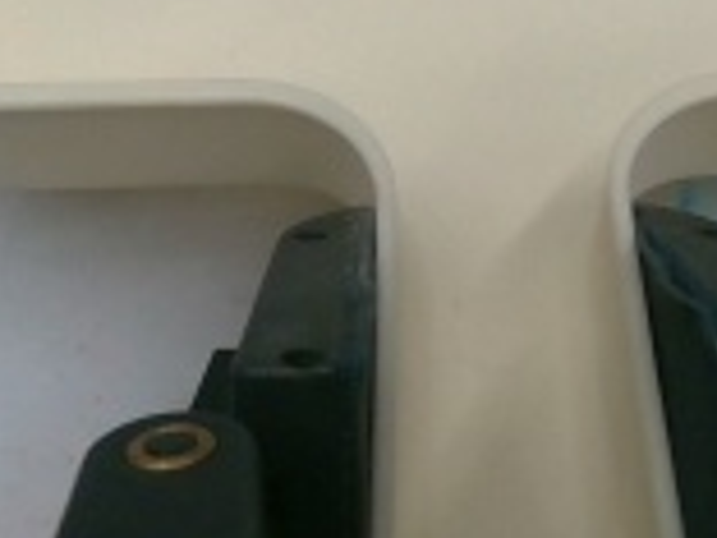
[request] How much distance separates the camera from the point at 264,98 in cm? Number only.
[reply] 9.9
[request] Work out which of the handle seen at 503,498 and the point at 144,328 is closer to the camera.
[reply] handle seen at 503,498
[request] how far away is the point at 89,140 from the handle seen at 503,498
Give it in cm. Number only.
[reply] 5.7
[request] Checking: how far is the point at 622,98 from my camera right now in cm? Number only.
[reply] 11.8
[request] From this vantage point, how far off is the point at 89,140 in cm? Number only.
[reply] 10.9
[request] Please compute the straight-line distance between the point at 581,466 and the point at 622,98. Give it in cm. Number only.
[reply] 4.6
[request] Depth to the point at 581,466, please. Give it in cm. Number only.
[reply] 9.8
